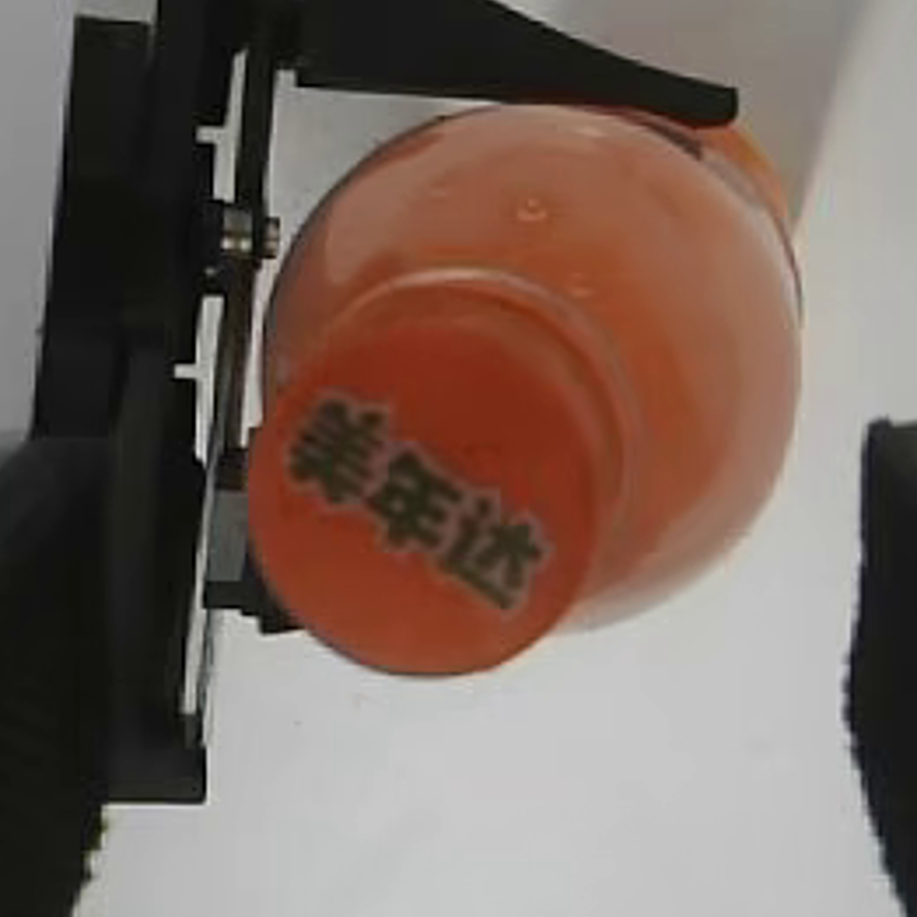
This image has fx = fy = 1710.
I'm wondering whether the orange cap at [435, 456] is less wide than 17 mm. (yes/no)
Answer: No
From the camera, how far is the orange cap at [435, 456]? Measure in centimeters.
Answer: 14.2 cm
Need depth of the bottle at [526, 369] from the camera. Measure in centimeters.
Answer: 14.4 cm
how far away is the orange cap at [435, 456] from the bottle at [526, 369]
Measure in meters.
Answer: 0.011 m
